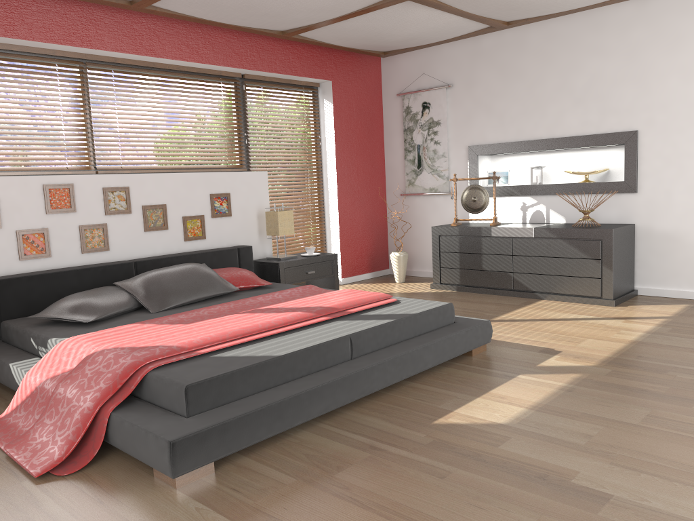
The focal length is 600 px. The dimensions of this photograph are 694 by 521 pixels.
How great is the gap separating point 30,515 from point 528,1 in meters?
4.39

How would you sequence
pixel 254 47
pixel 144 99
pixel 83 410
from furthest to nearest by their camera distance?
pixel 254 47 → pixel 144 99 → pixel 83 410

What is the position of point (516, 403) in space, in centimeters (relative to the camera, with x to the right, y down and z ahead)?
(78, 66, 277)

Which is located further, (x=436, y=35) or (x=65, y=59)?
(x=436, y=35)

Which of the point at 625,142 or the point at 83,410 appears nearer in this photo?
the point at 83,410

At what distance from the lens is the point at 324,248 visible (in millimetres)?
6412

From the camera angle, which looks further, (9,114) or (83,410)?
(9,114)

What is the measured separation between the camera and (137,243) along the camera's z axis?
4.56m

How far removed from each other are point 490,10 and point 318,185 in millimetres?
2430

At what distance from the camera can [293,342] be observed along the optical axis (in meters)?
2.84

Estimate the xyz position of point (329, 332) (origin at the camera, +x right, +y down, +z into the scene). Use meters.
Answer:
(-0.09, 0.36, 3.01)

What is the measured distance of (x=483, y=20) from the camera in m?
5.08

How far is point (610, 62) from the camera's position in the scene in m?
5.03

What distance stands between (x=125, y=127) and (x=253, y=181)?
1142 millimetres

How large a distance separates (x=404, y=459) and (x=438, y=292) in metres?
3.49

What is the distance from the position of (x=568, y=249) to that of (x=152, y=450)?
12.4ft

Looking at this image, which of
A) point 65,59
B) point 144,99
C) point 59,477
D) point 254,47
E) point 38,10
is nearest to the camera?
point 59,477

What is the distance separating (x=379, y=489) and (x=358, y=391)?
2.44 feet

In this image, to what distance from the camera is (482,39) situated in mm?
5794

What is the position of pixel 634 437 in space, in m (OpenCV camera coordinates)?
(1.13, 0.69, 2.36)

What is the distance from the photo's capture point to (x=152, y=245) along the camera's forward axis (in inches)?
183

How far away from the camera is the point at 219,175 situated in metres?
5.07

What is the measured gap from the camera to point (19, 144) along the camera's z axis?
13.7 ft
